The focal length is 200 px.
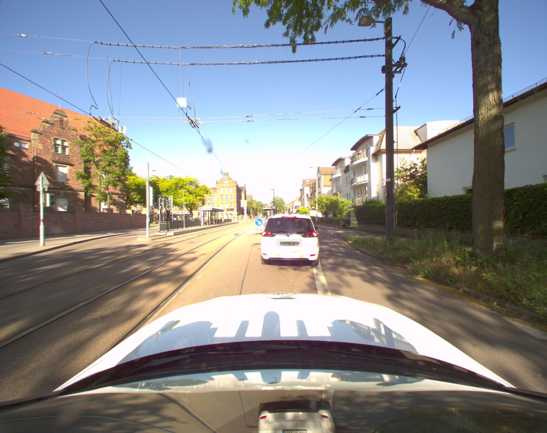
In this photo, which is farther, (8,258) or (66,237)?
(66,237)

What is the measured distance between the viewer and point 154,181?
56780 millimetres

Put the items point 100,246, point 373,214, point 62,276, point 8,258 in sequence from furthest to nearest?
point 373,214 → point 100,246 → point 8,258 → point 62,276

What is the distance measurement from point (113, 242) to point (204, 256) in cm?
929

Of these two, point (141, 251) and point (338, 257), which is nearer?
point (338, 257)

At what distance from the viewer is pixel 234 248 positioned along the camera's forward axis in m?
9.93

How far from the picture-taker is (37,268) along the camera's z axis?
6732mm

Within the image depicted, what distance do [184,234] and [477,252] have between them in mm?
20175

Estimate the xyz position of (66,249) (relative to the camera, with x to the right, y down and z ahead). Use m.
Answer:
(-11.34, 1.79, 10.99)

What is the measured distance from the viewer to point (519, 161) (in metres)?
10.7

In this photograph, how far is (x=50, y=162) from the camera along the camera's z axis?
29.6m

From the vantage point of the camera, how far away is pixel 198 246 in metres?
11.3

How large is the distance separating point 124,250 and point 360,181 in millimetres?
26466

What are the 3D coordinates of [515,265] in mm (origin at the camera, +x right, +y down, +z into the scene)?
(4700, 964, 4037)

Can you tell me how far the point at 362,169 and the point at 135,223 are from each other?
33836 mm

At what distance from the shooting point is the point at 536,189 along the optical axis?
6223 millimetres

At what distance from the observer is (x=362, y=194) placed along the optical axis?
27715 mm

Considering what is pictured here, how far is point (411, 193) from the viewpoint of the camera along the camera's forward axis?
1620 centimetres

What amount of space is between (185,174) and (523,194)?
61.6m

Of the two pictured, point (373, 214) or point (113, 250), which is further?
point (373, 214)

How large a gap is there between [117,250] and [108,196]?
94.9 feet

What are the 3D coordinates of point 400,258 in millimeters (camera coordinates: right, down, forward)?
(3748, 1292, 6210)

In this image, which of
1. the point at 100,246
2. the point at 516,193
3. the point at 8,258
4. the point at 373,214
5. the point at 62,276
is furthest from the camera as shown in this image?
the point at 373,214
